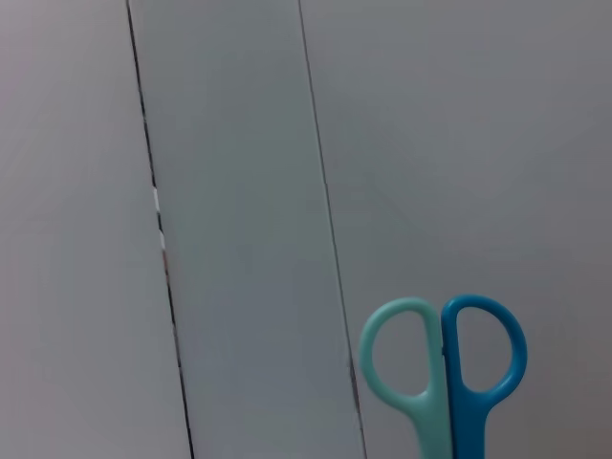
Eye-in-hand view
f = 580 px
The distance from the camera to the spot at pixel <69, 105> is 0.781 meters.
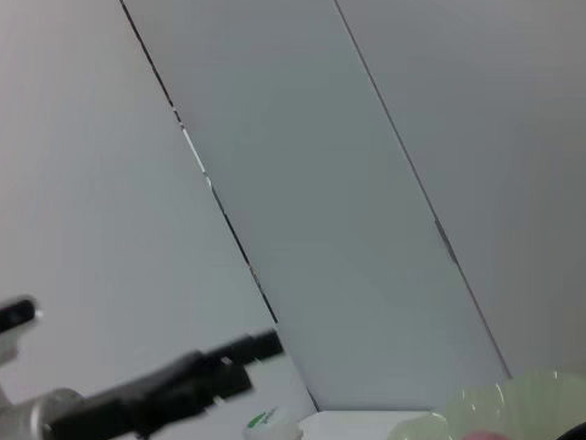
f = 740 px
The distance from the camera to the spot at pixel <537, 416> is 0.614 meters.
